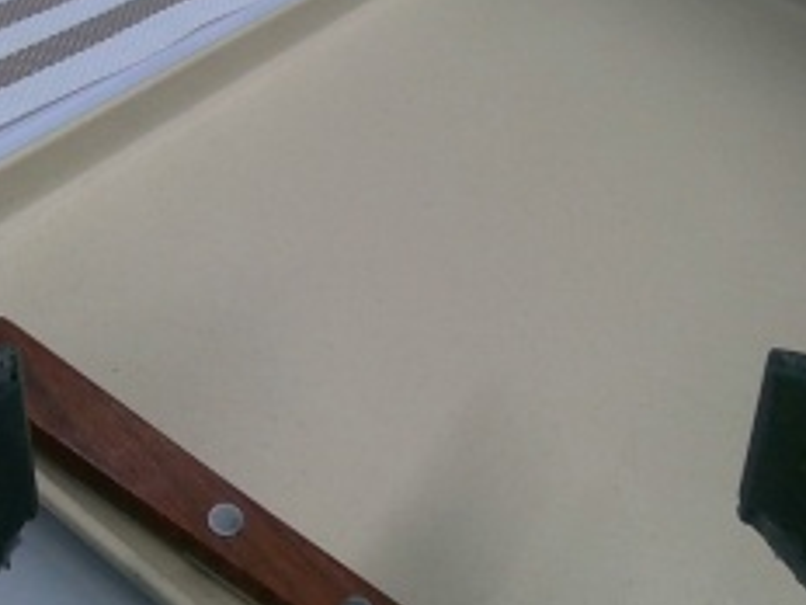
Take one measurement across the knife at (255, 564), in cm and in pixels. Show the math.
Actual size ≈ 1.3 cm
Edges: (238, 589), (283, 527)
Size in the image = sqrt((283 - 238)^2 + (589 - 527)^2) = 77 px
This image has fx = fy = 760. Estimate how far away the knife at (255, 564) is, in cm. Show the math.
Distance from the camera = focal length * actual size / size in the image = 760 * 1.3 / 77 = 12.8 cm
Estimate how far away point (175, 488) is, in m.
0.134
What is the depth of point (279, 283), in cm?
18.2
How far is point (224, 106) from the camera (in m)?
0.218
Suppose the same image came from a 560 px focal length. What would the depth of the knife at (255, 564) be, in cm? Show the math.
Distance from the camera = focal length * actual size / size in the image = 560 * 1.3 / 77 = 9.5 cm
